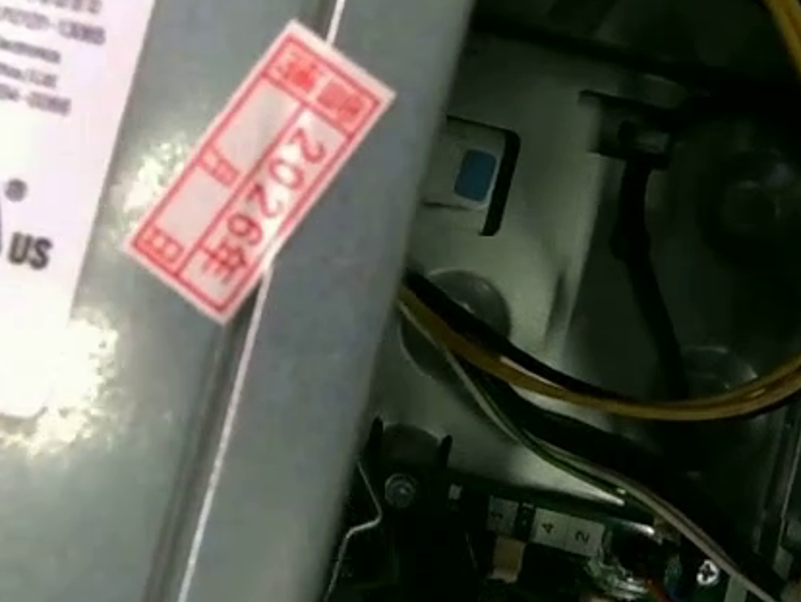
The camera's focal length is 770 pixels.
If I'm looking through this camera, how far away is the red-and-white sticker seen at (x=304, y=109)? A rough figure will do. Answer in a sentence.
The depth is 40 millimetres.
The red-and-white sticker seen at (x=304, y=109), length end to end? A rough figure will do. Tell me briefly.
Probably 15 millimetres.
